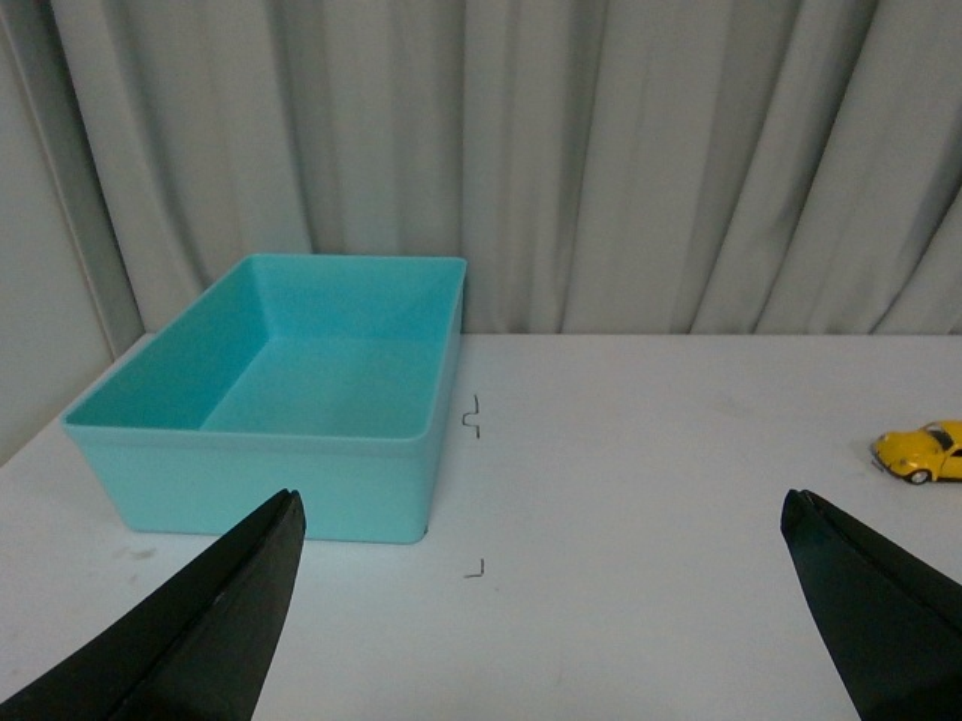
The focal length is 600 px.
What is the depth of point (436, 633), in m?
0.370
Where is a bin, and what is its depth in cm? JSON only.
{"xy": [284, 394], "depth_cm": 57.6}
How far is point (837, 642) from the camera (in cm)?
8.8
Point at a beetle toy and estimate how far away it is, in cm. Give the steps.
Position in the image: (923, 451)
Edge pixels: (916, 430), (918, 482)
Apparent size = √((918 - 916)² + (482 - 430)²) = 52 px
True size ≈ 4.2 cm
Distance from the camera = focal length × true size / apparent size = 600 × 4.2 / 52 = 48.5 cm
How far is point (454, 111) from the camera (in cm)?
54.4
